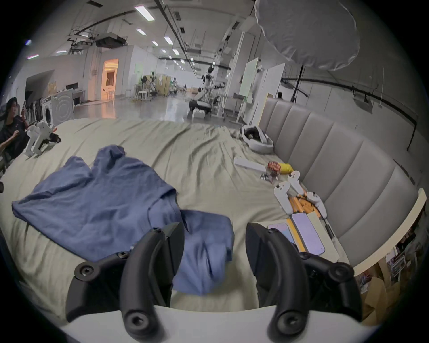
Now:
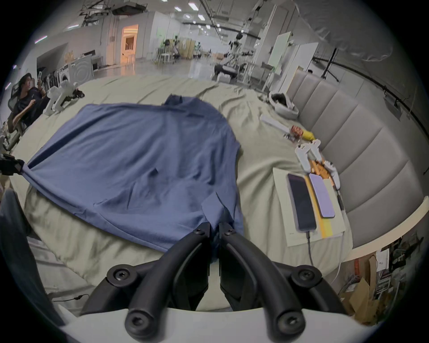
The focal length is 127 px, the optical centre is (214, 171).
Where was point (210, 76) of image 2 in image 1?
[186, 113]
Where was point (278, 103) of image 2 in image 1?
[251, 139]
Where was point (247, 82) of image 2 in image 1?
[222, 114]
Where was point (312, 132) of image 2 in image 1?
[290, 164]
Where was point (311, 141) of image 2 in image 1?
[290, 174]
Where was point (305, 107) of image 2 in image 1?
[280, 136]
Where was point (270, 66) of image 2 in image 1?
[242, 96]
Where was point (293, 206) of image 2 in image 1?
hidden
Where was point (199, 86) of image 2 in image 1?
[171, 132]
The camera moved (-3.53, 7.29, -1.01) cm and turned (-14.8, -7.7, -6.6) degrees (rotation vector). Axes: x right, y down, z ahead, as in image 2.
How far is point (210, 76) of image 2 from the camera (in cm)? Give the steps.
Same point in image 1: (186, 113)
Lens distortion: too large to triangulate
Depth by eye ≈ 303.2 cm
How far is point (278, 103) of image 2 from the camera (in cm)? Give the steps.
Same point in image 1: (251, 139)
Lens distortion: too large to triangulate
Depth by eye ≈ 60.9 cm
